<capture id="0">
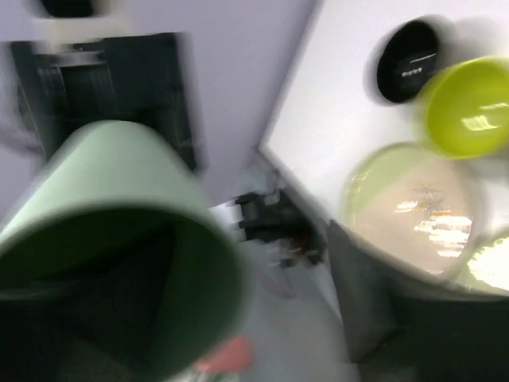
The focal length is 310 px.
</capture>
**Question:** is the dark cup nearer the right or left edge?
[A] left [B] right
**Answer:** [B]

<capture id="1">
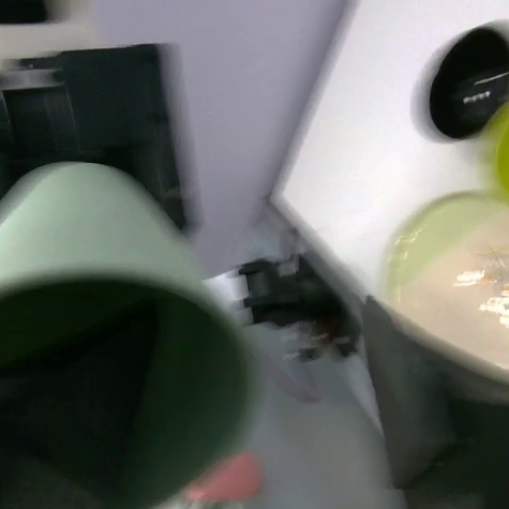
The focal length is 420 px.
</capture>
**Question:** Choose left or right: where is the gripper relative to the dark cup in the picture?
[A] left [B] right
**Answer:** [A]

